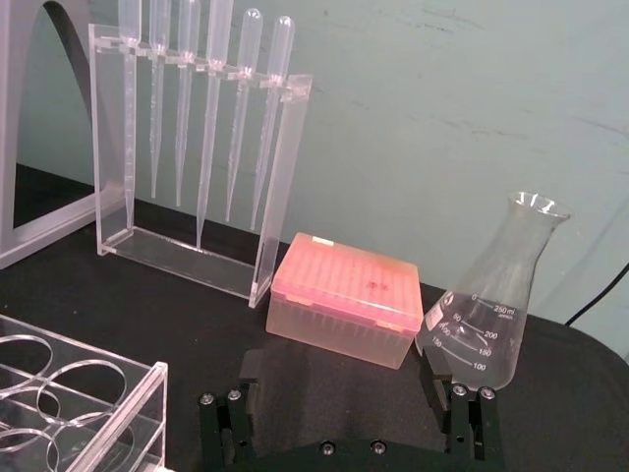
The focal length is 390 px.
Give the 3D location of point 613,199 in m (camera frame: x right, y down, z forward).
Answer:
(0.488, -0.061, 0.624)

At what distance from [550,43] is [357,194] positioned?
0.366 metres

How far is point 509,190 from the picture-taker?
65.5 cm

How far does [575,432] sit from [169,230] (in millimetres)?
417

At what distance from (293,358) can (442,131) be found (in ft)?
1.590

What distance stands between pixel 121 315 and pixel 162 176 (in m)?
0.532

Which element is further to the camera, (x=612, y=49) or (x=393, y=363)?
(x=612, y=49)

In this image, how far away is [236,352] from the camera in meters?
0.298

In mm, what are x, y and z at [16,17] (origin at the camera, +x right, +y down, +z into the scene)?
(-203, -149, 262)

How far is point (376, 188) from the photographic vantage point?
2.308 feet

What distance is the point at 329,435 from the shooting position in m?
0.256

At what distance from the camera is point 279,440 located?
24.6 centimetres

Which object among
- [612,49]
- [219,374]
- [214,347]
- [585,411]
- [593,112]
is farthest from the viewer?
[593,112]

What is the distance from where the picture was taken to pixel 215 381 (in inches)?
10.68

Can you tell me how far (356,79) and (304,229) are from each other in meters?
0.296

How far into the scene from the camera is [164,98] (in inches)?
27.70

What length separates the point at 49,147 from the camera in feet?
2.660

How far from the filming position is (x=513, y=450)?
280mm

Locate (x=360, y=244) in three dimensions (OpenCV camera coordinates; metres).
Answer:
(0.091, 0.015, 0.765)

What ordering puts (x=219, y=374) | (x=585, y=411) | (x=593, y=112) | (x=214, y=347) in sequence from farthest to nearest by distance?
(x=593, y=112)
(x=585, y=411)
(x=214, y=347)
(x=219, y=374)

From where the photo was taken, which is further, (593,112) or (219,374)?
(593,112)

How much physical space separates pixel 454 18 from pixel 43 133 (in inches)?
31.87

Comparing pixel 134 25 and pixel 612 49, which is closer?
pixel 134 25
